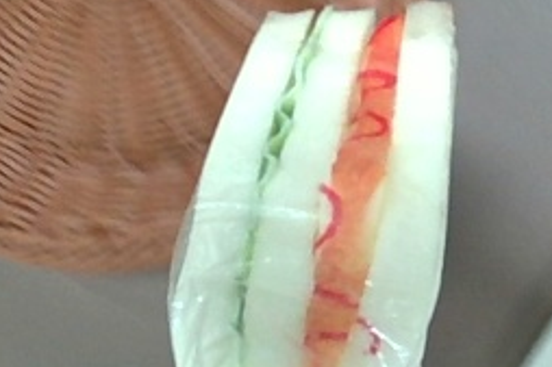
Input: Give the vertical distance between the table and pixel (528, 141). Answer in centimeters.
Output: About 0.0 cm
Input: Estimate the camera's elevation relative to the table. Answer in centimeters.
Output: About 37.8 cm
